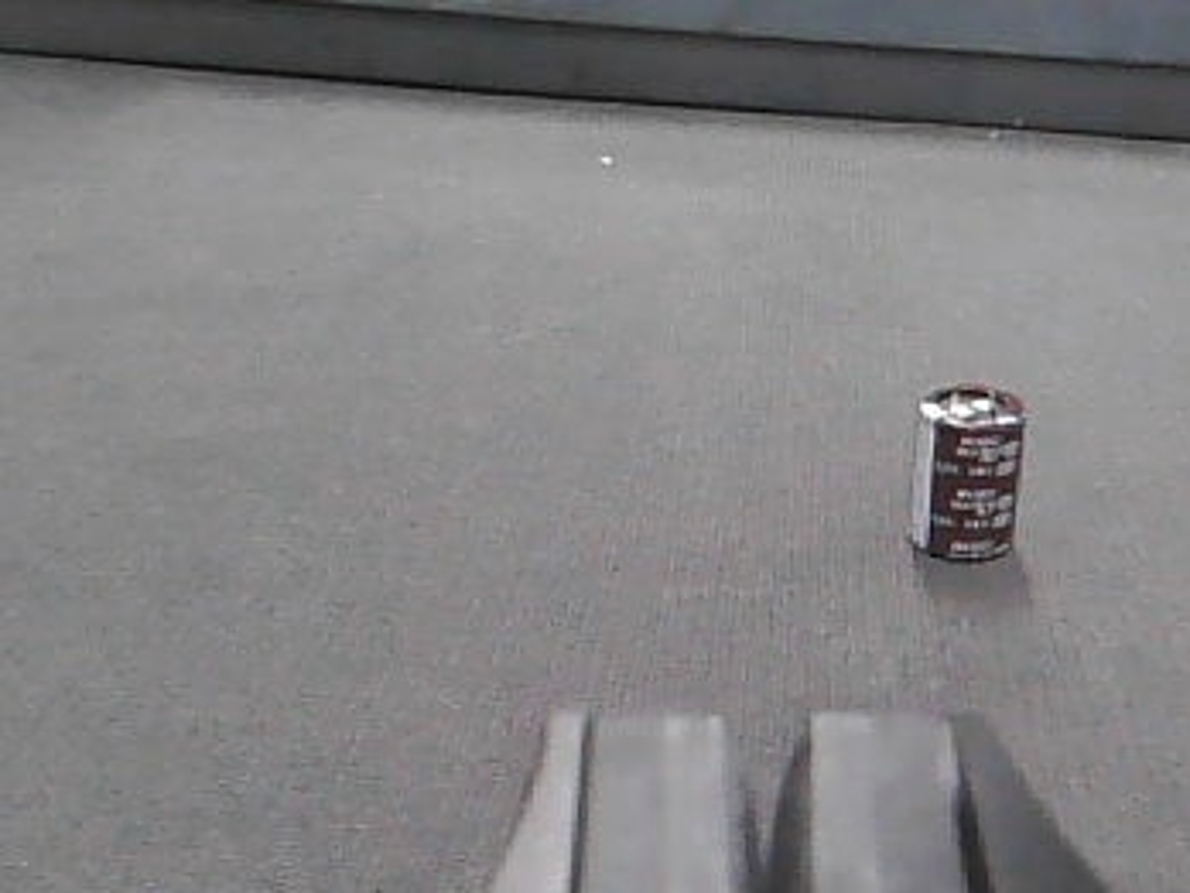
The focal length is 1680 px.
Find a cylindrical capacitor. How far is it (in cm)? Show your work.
Pixel: (969, 473)
Edge pixels: (962, 563), (973, 385)
Size in the image = √((973 - 962)² + (563 - 385)²) = 178 px
Actual size ≈ 4.9 cm
Depth = focal length · actual size / size in the image = 1680 · 4.9 / 178 = 46.2 cm
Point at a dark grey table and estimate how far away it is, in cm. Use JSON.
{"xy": [189, 473], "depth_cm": 49.0}
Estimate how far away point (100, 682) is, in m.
0.393
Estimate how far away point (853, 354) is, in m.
0.602
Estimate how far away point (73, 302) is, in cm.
60.1
